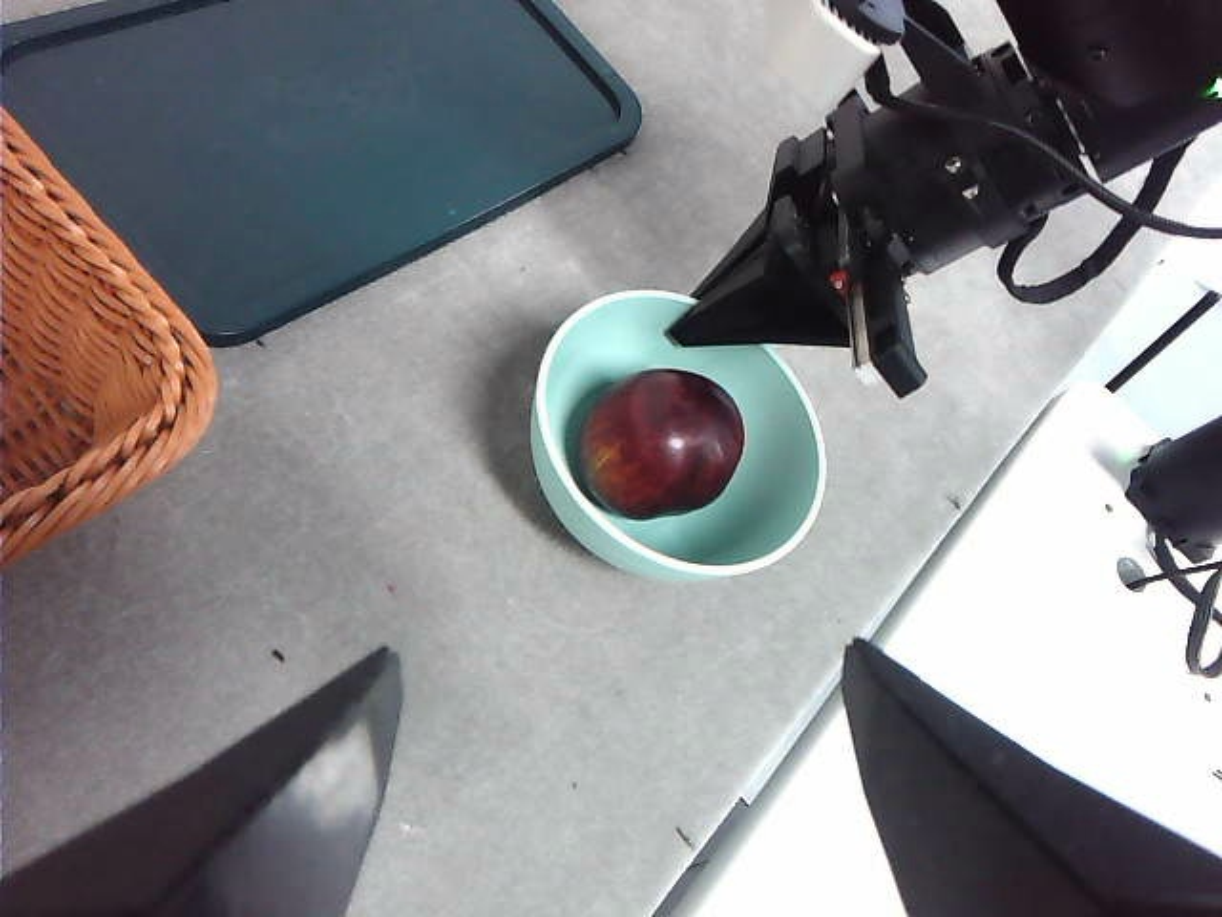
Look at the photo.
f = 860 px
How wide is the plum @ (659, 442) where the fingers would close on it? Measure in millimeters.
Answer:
Best guess: 64mm.
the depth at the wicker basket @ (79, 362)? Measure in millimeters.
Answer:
Around 285mm.
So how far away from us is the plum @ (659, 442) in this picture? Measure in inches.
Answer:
It's 12.6in away.
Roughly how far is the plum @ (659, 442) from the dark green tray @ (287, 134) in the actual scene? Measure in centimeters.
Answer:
I'd say 21.6cm.
